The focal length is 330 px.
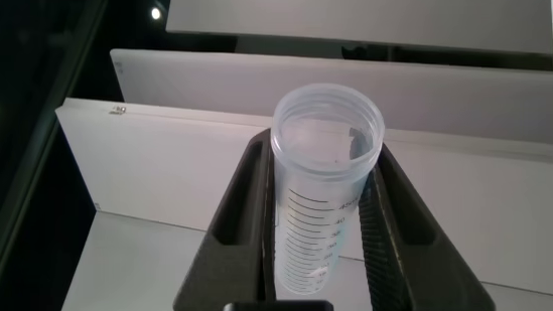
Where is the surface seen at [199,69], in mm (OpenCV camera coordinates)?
(-256, -287, 1093)

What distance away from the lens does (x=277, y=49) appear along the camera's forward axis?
4.780ft

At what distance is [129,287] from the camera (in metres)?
1.112

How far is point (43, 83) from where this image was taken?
8.238 feet

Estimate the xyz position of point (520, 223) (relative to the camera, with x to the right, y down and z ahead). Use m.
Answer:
(0.583, 0.164, 0.760)

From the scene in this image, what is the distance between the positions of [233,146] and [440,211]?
552 mm

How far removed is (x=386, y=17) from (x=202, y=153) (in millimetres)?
968

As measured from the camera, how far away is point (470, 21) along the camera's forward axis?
126.5 cm

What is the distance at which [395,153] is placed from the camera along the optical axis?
2.502 feet

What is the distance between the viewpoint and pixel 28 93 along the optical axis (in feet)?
8.049

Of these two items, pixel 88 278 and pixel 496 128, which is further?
pixel 88 278

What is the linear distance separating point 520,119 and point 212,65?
0.937m

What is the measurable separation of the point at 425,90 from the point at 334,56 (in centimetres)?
55.7

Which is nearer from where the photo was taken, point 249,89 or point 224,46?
point 249,89

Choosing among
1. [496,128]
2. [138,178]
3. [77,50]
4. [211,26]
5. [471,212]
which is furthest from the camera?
[77,50]

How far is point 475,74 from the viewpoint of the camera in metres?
0.888

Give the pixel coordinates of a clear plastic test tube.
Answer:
(323, 191)

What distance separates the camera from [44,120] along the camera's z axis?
240.3 centimetres
